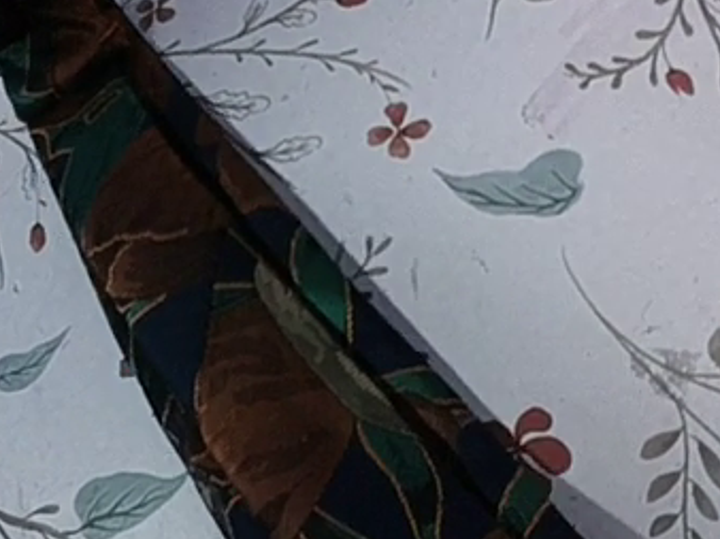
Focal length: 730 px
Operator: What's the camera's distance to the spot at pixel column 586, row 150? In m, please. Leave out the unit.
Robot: 0.133
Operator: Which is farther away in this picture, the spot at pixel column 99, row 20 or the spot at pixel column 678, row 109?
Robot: spot at pixel column 99, row 20
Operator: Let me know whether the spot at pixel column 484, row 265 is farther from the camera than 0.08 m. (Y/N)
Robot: Y
